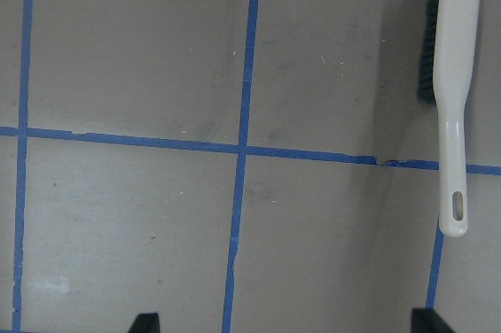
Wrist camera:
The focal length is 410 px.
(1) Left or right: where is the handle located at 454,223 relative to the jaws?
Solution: right
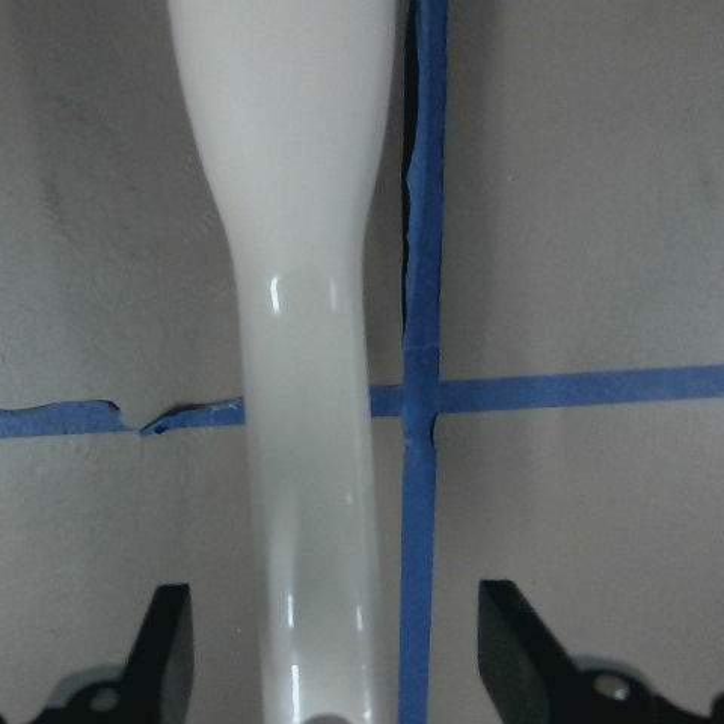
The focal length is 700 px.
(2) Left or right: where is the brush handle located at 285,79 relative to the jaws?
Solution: left
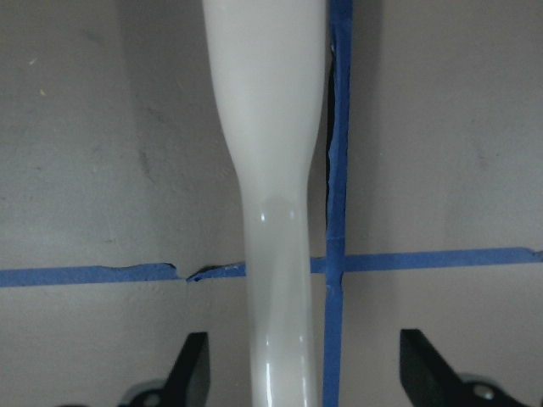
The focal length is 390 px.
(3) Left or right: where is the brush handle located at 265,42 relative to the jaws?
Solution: left
